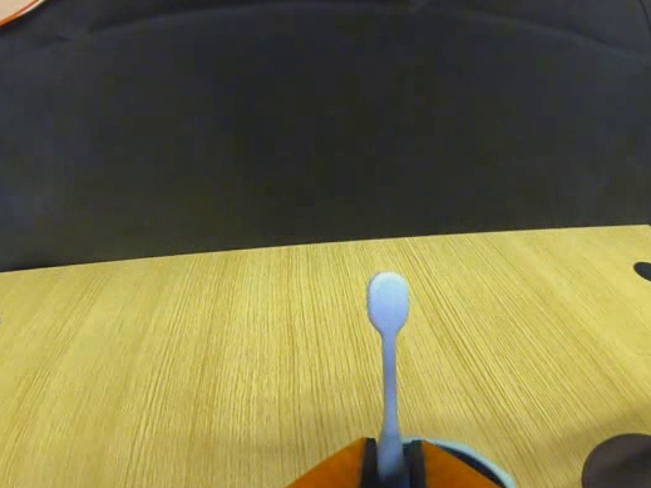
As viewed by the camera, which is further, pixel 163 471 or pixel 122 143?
pixel 122 143

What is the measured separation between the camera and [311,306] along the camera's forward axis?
15.29 inches

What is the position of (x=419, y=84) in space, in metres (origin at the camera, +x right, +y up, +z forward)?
(0.093, 0.196, 0.391)

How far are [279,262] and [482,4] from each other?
0.402 meters

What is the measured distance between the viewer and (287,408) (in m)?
0.276

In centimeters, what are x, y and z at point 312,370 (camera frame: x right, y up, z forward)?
(-1.3, -11.6, 31.1)

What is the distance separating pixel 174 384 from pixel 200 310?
0.106 m

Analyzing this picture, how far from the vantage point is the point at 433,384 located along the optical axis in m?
0.287

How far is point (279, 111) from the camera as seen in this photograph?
0.396 meters

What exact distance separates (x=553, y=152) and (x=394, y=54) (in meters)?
0.252

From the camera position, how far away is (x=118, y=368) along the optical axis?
12.59 inches

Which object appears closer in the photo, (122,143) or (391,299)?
(391,299)

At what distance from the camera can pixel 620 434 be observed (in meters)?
0.206

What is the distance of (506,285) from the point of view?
15.79 inches

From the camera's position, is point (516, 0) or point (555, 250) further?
point (555, 250)

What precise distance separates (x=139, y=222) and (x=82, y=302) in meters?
0.130

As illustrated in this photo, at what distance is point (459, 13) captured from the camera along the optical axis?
34.2 cm
